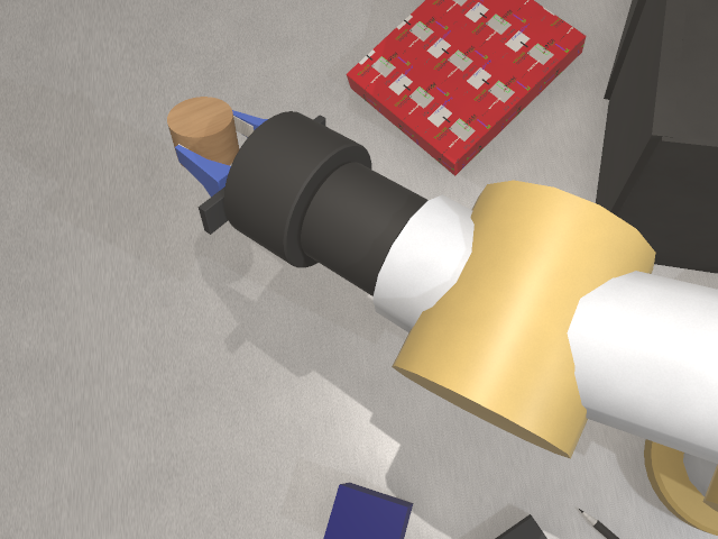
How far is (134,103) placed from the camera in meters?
0.85

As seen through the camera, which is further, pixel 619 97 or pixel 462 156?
pixel 462 156

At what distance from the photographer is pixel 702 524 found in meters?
0.55

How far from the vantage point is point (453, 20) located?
2.488ft

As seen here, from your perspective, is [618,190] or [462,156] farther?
[462,156]

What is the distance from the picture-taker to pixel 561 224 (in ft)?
0.94

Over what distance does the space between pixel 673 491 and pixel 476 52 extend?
52.3 centimetres

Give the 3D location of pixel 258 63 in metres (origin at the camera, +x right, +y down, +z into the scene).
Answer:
(-0.136, -0.279, 0.834)

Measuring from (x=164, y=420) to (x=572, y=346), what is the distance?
22.05 inches

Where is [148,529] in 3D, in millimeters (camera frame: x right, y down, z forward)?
(-231, 286, 680)

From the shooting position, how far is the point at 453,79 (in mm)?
735

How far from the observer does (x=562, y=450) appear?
0.28m

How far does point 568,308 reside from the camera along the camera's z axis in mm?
277

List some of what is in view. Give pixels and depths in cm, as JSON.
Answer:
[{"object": "box", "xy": [465, 71], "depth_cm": 73.5}, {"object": "cylinder", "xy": [204, 128], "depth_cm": 39.5}]

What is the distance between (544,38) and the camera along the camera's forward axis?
72.8cm

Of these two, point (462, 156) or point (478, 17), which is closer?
point (462, 156)

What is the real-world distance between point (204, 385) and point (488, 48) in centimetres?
52.4

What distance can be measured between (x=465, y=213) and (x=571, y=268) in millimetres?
68
